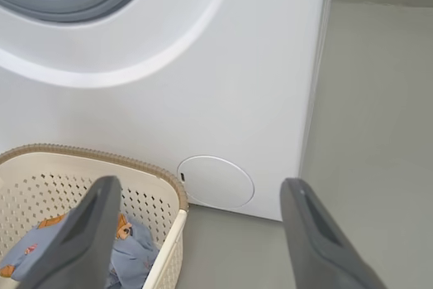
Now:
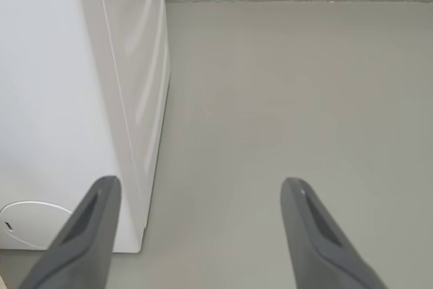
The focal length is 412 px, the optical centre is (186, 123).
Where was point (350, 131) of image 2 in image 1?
out of view
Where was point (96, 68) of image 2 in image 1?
[318, 40]
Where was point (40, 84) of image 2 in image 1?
[262, 49]
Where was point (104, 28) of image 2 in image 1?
[327, 6]
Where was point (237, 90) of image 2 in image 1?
[389, 91]
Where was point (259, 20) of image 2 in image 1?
[414, 25]
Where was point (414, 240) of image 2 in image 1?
out of view
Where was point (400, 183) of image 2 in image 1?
out of view
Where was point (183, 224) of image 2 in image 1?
[332, 207]
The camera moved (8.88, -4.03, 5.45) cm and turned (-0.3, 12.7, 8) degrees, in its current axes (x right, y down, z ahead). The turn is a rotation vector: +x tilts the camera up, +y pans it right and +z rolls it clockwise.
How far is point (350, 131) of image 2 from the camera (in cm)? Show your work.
In image 1: out of view, so can't triangulate
Depth by eye ≈ 64.5 cm
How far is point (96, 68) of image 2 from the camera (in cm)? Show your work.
In image 1: (318, 40)
Lens distortion: small
Without the rotation = (318, 40) rotated by (0.3, -12.7, -8) degrees = (211, 31)
Parallax in x = 211 - 96 = 115 px
Pixels from centre = 211 - 186 = 25 px
Depth = (focal length * move right - pixels from centre * move ahead) / parallax = (412 * 8.88 - 25 * 5.45) / 115 = (3658.56 - 136.25) / 115 = 3522.31 / 115 = 30.6 cm
